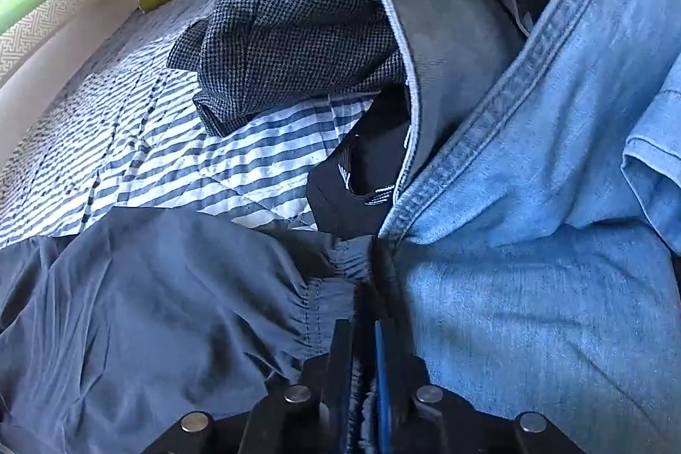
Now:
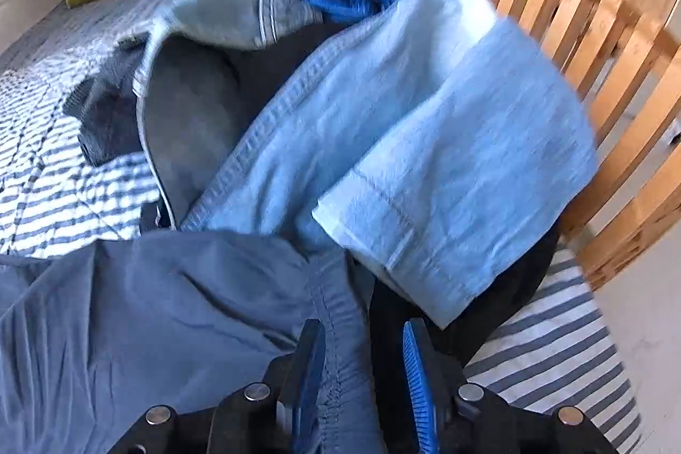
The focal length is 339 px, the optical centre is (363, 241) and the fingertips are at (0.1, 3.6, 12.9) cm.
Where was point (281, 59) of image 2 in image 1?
out of view
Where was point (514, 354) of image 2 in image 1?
out of view
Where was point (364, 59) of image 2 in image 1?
out of view
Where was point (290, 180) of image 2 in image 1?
[598, 98]
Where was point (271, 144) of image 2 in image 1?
[575, 40]
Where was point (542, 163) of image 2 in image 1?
out of view
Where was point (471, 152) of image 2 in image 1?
out of view
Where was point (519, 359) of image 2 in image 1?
out of view
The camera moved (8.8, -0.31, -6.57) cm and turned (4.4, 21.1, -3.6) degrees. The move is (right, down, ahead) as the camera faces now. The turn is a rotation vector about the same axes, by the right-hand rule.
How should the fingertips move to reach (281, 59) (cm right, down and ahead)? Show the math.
Same point in image 1: out of view, so can't triangulate
Depth by eye ≈ 17.6 cm
Right of the camera ≈ -4.9 cm
Down from the camera ≈ -10.8 cm
Offset = (right, down, depth) - fingertips = (-4.9, -10.8, 17.6) - (0.1, 3.6, 12.9) = (-5.0, -14.4, 4.7) cm
Between the fingers? no
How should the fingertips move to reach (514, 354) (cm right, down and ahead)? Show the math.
Same point in image 1: out of view, so can't triangulate
Depth by eye ≈ 21.8 cm
Right of the camera ≈ 10.9 cm
Down from the camera ≈ 8.2 cm
Offset = (right, down, depth) - fingertips = (10.9, 8.2, 21.8) - (0.1, 3.6, 12.9) = (10.8, 4.6, 8.9) cm
Between the fingers? no
